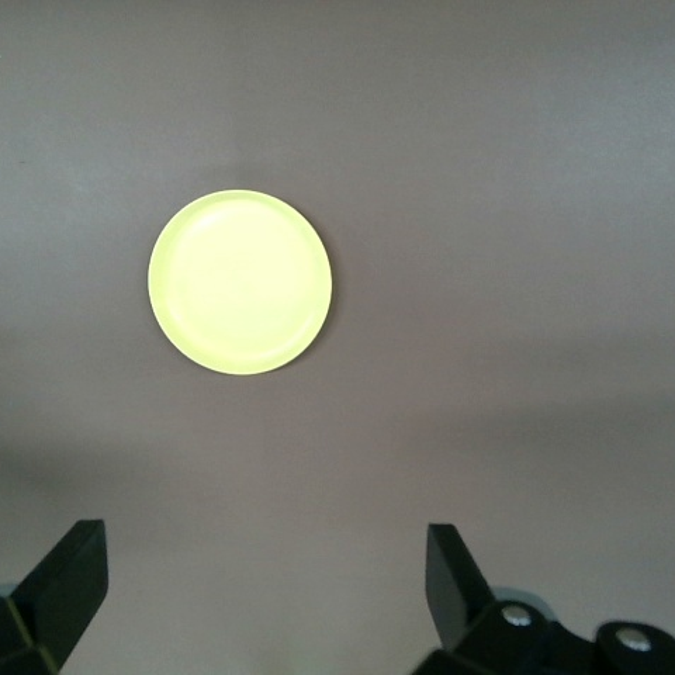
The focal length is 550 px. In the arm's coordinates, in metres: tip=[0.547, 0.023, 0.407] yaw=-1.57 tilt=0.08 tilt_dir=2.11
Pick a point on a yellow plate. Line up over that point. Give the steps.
Yellow plate: at (241, 284)
Where the gripper would land: (320, 335)
Offset right in the image ≈ -0.081 m
Offset up in the image ≈ 0.054 m
Image right, in the arm's axes = (cos(yaw), sin(yaw)) = (cos(-1.57), sin(-1.57)) = (0.001, -1.000)
Image up, in the arm's axes = (-sin(yaw), cos(yaw)) = (1.000, 0.001)
Move = offset right · image right + offset up · image up = -0.081 · (0.001, -1.000) + 0.054 · (1.000, 0.001) = (0.054, 0.081) m
Target = tip + move = (0.547, 0.023) + (0.054, 0.081) = (0.601, 0.104) m
Length of the move = √(0.054² + 0.081²) = 0.097 m
Lined up before moving (within 0.02 m)? 0.097 ≥ 0.02, so no
